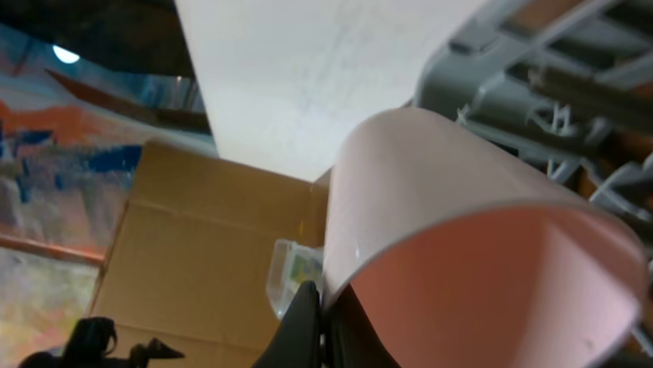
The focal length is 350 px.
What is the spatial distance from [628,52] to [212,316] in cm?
124.1

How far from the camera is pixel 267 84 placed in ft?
2.029

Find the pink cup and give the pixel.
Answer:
(462, 225)

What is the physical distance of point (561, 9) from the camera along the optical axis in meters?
0.175

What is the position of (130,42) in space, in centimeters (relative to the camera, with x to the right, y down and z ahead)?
(-71.9, -51.8, 124.7)

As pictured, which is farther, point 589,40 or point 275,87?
point 275,87

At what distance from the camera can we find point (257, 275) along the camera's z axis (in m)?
1.230

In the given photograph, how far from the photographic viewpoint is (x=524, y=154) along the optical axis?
0.830ft

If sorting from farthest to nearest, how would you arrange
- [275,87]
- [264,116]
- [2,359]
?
[2,359]
[264,116]
[275,87]

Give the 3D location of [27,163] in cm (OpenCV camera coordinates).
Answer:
(-98.7, -6.8, 111.8)

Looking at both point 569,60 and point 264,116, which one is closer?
point 569,60

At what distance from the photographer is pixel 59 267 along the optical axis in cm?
110.1

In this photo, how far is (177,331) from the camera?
3.753 ft

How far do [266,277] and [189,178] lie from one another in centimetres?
44.3

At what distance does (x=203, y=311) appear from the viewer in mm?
1170

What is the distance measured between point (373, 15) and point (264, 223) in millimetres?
974

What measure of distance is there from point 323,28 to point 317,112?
25.5 cm

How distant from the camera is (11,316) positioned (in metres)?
1.059
